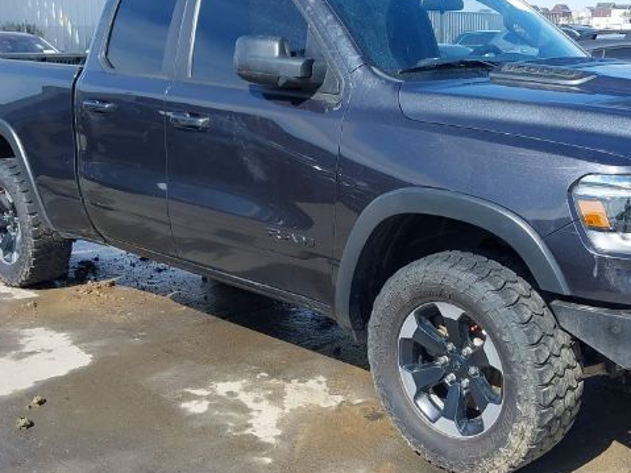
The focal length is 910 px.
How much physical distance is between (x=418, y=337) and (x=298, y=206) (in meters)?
0.78

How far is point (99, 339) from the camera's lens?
5289 mm

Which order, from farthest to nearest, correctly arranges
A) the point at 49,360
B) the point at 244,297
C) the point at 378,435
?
1. the point at 244,297
2. the point at 49,360
3. the point at 378,435

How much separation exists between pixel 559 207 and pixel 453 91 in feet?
2.44

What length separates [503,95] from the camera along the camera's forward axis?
11.2ft

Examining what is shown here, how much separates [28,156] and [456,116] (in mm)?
3170

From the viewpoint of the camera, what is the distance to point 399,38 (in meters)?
3.96

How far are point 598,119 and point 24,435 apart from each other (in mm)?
2754

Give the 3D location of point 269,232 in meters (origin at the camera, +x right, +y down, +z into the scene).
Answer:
(-0.20, -0.02, 4.06)

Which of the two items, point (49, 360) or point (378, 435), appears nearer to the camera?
point (378, 435)

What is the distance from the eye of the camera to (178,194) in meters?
4.49

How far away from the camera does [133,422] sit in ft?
13.7

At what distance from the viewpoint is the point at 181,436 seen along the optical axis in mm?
4021

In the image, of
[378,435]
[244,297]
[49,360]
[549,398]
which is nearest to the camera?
[549,398]

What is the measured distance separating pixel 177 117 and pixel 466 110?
5.27 ft

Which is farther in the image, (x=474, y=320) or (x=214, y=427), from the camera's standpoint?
(x=214, y=427)

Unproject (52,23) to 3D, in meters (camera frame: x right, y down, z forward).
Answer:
(-8.39, -6.83, 30.05)

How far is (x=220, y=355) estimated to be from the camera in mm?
4994

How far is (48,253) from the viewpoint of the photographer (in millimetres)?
5987

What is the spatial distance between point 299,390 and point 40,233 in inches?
88.7

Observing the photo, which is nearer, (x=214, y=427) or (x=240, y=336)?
(x=214, y=427)

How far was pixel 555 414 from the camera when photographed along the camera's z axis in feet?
10.5

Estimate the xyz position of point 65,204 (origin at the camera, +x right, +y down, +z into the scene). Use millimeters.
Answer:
(-1439, -183, 5423)
